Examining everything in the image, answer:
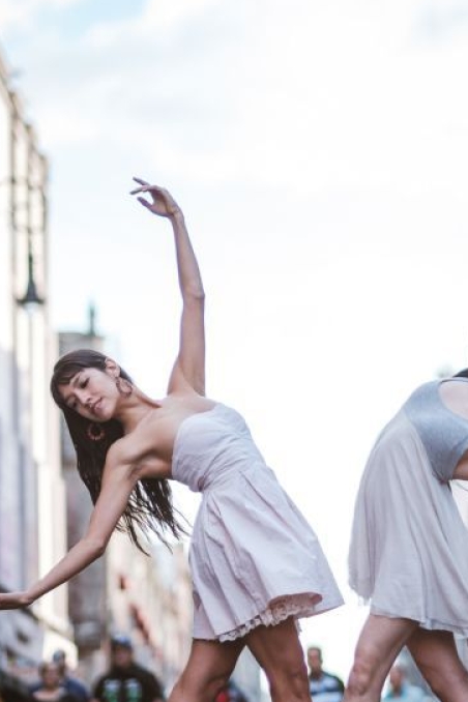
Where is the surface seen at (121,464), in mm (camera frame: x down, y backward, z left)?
(388, -8538, 384)

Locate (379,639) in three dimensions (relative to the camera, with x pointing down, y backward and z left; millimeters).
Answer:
(946, -8173, -478)

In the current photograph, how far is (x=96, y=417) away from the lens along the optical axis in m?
8.58

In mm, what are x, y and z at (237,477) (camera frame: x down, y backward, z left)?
(432, -8489, -12)

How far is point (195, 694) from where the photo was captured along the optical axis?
27.7 feet

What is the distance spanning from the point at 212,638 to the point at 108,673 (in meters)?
11.4

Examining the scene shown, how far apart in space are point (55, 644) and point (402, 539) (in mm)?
59659

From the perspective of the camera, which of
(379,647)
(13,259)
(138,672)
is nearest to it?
(379,647)

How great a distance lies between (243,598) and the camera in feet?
27.4

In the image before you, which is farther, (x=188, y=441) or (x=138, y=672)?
(x=138, y=672)

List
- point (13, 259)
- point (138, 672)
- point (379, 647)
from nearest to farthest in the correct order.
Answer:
point (379, 647)
point (138, 672)
point (13, 259)

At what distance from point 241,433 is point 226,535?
0.39 metres

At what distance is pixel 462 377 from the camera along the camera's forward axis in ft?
28.0

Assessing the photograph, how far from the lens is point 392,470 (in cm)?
829

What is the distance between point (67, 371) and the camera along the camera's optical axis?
28.2 feet

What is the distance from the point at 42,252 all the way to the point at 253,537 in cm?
6125

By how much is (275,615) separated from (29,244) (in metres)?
24.1

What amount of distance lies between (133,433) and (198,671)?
33.3 inches

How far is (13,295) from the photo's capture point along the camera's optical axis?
6115 centimetres

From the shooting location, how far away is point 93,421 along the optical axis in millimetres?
8655

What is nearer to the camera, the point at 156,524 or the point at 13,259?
the point at 156,524

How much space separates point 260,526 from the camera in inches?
332

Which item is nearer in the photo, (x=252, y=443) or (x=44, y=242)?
(x=252, y=443)
